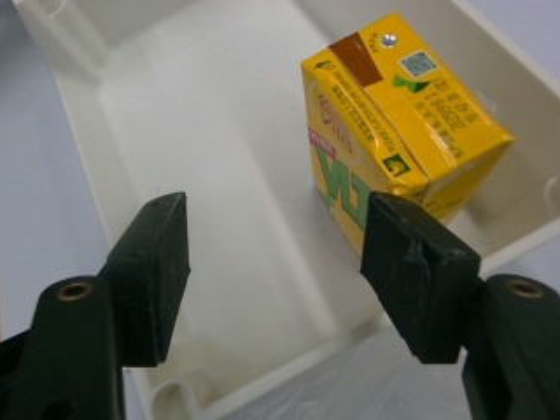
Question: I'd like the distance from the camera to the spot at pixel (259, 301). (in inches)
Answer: 8.4

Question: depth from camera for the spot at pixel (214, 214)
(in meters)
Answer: 0.237

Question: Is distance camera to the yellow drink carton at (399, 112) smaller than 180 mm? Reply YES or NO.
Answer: YES

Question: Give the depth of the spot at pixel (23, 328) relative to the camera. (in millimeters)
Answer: 230

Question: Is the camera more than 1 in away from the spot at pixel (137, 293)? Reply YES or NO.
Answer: YES

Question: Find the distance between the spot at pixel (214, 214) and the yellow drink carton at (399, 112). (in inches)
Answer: 5.6

